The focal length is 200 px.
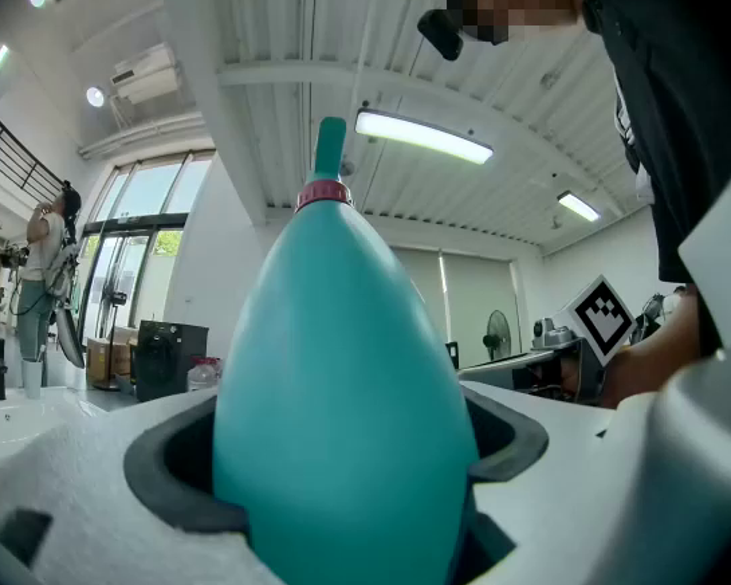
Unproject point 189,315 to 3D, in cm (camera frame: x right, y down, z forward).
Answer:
(-231.2, 32.6, 211.0)

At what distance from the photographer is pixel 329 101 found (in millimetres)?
1228

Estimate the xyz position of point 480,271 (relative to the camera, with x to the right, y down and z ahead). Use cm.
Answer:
(205.9, -36.2, 338.6)

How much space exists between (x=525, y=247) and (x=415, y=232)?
8.506 feet

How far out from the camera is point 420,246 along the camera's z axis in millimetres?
3007

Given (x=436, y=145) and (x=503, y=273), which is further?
(x=503, y=273)

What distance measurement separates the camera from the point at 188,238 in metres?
2.278

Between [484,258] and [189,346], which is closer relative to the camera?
[189,346]

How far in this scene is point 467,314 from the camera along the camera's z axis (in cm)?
315.2

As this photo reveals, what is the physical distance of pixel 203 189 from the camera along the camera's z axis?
8.056ft

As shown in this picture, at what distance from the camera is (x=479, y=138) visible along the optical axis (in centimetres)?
152.8

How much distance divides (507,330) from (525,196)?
1.821 metres

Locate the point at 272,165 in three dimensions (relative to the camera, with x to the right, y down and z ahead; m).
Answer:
(-0.995, -1.407, 1.862)

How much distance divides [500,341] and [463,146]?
2256mm

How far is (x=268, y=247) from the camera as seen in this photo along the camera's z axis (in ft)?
8.314

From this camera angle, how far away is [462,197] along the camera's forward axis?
2440mm

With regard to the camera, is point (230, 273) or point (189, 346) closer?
point (189, 346)

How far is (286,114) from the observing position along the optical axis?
1.303m

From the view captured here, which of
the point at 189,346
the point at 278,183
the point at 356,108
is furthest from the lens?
the point at 278,183

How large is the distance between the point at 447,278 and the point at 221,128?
133.65 inches

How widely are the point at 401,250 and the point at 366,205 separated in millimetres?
876

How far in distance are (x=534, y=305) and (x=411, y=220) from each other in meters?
2.931

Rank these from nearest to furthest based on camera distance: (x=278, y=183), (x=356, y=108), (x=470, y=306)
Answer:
(x=356, y=108), (x=278, y=183), (x=470, y=306)
